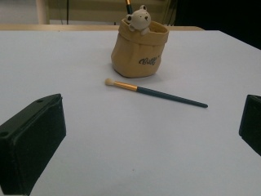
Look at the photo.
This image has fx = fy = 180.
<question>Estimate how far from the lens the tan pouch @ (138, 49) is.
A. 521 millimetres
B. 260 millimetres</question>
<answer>B</answer>
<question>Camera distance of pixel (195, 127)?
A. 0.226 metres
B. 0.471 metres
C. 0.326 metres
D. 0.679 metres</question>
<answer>A</answer>
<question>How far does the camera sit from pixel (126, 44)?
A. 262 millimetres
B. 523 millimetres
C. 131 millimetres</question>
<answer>A</answer>
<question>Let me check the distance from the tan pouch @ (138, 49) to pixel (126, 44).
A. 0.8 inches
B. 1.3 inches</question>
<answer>A</answer>
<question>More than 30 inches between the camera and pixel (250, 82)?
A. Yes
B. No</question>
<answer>B</answer>
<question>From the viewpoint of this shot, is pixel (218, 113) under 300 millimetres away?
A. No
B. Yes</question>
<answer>B</answer>
